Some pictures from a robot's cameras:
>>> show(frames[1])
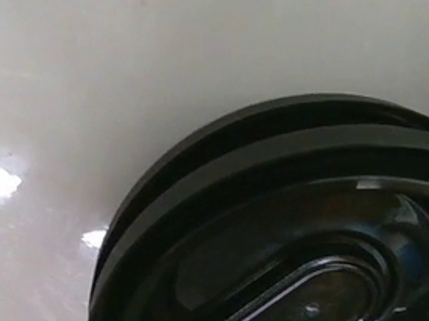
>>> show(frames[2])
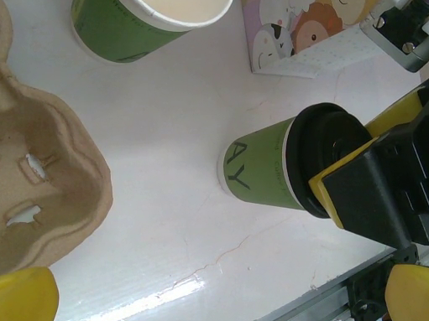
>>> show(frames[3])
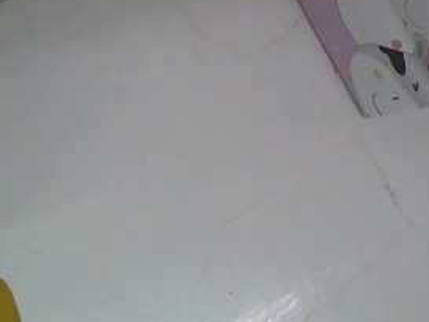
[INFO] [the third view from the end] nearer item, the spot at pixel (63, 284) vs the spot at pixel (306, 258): The spot at pixel (306, 258)
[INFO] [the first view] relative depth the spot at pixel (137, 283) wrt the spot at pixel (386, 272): -1 in
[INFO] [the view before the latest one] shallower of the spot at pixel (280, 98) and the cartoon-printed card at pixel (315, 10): The cartoon-printed card at pixel (315, 10)
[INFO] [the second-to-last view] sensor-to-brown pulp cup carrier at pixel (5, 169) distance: 9 in
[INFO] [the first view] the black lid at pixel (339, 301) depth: 5 in
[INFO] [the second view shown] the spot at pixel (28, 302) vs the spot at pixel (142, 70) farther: The spot at pixel (142, 70)
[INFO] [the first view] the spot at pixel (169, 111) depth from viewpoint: 5 in
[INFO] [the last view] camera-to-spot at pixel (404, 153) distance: 14 in
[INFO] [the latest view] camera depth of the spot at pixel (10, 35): 10 in
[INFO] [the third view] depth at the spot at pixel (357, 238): 13 in
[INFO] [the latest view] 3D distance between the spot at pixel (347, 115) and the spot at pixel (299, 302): 4 in
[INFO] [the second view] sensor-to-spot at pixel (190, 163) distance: 12 in
